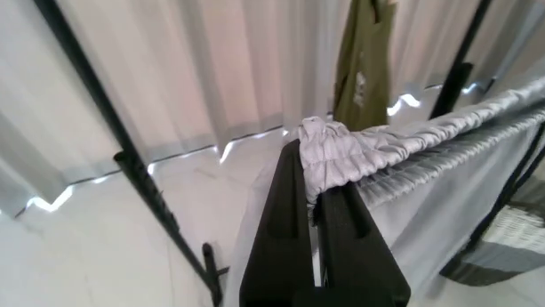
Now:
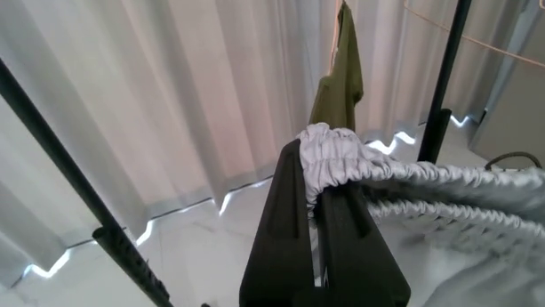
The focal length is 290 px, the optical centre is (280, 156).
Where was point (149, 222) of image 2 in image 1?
[151, 164]
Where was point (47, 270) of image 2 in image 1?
[50, 203]
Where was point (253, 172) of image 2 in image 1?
[257, 122]
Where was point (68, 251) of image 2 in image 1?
[71, 187]
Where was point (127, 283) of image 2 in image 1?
[130, 220]
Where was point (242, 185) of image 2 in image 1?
[244, 135]
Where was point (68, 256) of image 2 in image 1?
[70, 192]
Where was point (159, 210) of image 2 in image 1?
[161, 154]
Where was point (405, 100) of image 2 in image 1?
[416, 61]
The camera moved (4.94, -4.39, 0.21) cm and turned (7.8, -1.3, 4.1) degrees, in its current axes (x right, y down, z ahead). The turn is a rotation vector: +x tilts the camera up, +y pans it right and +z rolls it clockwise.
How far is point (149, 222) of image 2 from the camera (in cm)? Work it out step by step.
Same point in image 1: (151, 164)
Lens distortion: small
Without the rotation = (151, 164) rotated by (-7.8, 1.3, -4.1) degrees = (159, 213)
Disparity in x = 159 - 149 = 10 px
Pixels from centre = 159 - 280 = -121 px
Depth = (focal length * move right - pixels from centre * move ahead) / disparity = (290 * 4.94 - (-121) * 0.21) / 10 = (1432.6 - (-25.41)) / 10 = 1458.01 / 10 = 145.8 cm
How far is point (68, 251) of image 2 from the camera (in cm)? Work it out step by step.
Same point in image 1: (71, 187)
Lens distortion: small
Without the rotation = (71, 187) rotated by (-7.8, 1.3, -4.1) degrees = (79, 242)
Disparity in x = 79 - 68 = 11 px
Pixels from centre = 79 - 280 = -201 px
Depth = (focal length * move right - pixels from centre * move ahead) / disparity = (290 * 4.94 - (-201) * 0.21) / 11 = (1432.6 - (-42.21)) / 11 = 1474.81 / 11 = 134.1 cm
